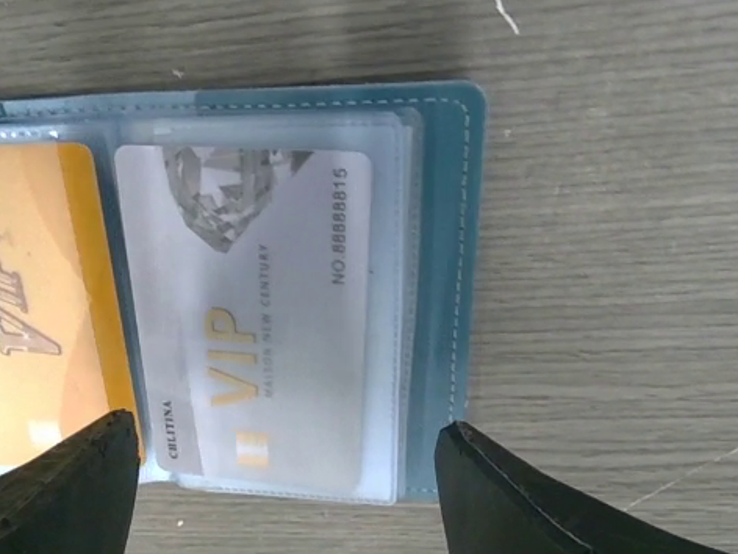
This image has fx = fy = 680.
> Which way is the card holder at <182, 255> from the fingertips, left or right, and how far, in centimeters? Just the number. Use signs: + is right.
-2.3
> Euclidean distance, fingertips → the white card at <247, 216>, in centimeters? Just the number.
4.8
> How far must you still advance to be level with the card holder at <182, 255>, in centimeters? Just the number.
3.1
